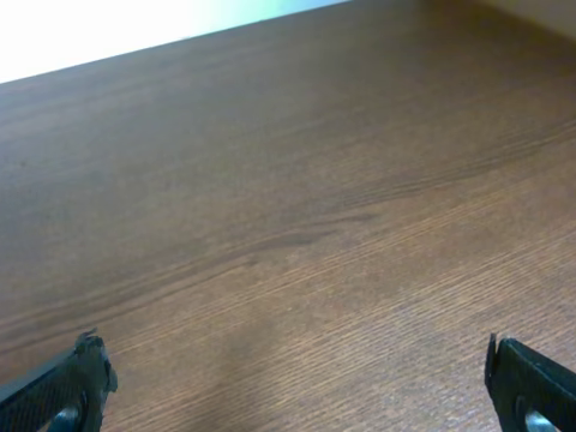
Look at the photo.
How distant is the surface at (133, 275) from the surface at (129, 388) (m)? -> about 0.081 metres
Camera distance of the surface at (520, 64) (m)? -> about 0.443 metres
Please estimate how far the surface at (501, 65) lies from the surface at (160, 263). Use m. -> about 0.432 metres
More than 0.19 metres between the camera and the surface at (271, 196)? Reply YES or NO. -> YES
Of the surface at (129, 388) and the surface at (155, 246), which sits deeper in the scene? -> the surface at (155, 246)
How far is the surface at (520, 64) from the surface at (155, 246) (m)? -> about 0.447 metres
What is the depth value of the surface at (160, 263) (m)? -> about 0.284 metres
